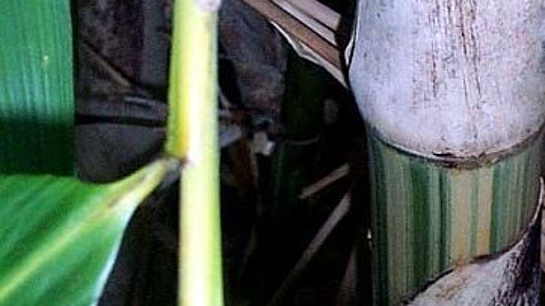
1. Tell me the distance from the viewpoint to the striped green node band. (in millimetres) Leave out the unit.
387
2. So how far is point (286, 3) from the striped green node band at (444, 213), in millimetres? Leave out the unit.
61
3. how much further is point (286, 3) than point (106, 223) from the cam
(in millimetres) Leave out the unit.
128
4. Which sits further from the lens, point (8, 293) or point (3, 76)?
point (3, 76)
5. Estimate the real-world distance between point (3, 76) and point (8, 293). (in millimetres) Leave out the unit.
57
